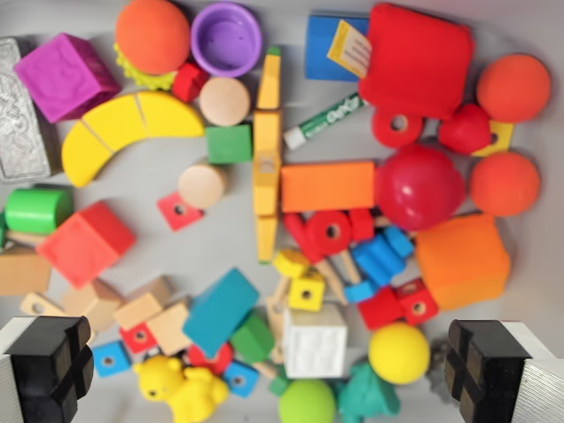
1. Can you tell how far the point at pixel (531, 25) is from the camera? Answer in a sentence.
The depth of the point at pixel (531, 25) is 406 mm.
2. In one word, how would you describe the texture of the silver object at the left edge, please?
Embossed
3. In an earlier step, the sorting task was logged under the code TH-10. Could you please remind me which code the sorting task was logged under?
TH-10
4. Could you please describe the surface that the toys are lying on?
A plain light grey surface
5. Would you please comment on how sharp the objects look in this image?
The objects look soft and slightly out of focus.
